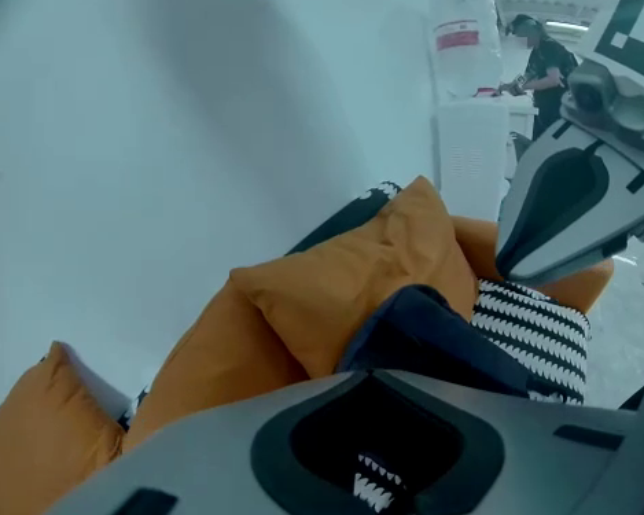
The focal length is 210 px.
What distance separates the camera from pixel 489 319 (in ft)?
1.252

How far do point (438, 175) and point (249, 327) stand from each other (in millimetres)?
949

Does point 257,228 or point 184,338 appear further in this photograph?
point 257,228

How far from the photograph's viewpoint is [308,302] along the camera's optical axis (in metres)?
0.211

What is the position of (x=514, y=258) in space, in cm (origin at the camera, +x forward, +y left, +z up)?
(8.5, -10.6, 0.1)

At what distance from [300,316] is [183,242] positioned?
21.3 cm

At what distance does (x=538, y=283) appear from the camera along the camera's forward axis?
0.242 feet

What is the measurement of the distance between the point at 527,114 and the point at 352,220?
59.53 inches

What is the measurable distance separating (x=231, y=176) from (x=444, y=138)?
0.811 m

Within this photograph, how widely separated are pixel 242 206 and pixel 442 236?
37.1 centimetres

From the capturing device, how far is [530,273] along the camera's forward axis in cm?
7.4

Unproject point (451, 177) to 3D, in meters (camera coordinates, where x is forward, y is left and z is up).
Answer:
(0.764, -0.547, 0.362)

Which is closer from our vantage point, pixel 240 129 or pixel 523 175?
pixel 523 175

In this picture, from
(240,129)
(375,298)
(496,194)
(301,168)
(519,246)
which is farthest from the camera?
(496,194)

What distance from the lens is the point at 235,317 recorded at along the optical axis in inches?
8.43

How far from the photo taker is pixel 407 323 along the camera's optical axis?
0.191 metres

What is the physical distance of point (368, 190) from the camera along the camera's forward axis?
52.1 cm

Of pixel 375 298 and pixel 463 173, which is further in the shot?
pixel 463 173

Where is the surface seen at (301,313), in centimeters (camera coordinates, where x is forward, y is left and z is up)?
(20.7, 2.2, -5.7)

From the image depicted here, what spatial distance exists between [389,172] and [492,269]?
408mm

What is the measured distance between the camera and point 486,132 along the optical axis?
55.6 cm

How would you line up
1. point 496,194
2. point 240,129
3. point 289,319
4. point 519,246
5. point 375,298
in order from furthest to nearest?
point 496,194
point 240,129
point 375,298
point 289,319
point 519,246

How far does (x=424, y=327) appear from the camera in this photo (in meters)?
0.185
